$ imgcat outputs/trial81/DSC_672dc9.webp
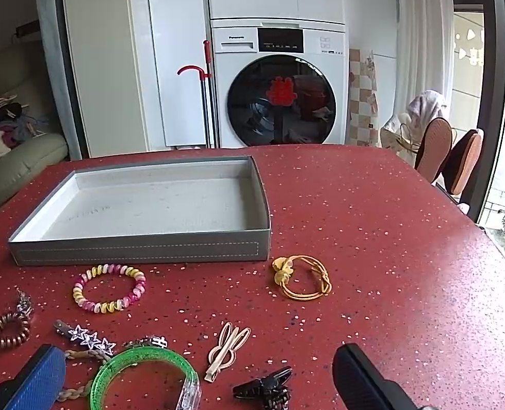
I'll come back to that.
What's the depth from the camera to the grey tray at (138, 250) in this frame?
11.6in.
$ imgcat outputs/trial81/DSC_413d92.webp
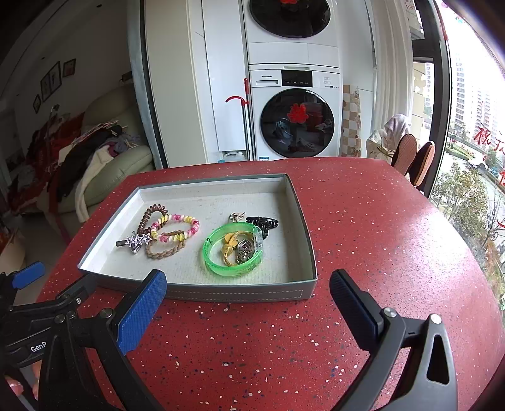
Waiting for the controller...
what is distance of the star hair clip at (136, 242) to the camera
9.6in.
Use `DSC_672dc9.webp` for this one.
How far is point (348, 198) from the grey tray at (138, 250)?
Approximately 11.7in.
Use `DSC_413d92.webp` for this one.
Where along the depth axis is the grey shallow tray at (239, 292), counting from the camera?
Maybe 6.5in.
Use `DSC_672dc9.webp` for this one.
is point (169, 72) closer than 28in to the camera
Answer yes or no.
no
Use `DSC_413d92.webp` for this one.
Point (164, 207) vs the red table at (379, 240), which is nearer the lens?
The red table at (379, 240) is nearer.
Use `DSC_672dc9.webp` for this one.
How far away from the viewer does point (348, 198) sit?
The depth is 17.5in.
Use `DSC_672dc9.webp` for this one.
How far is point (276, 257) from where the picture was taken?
Depth: 12.6in.
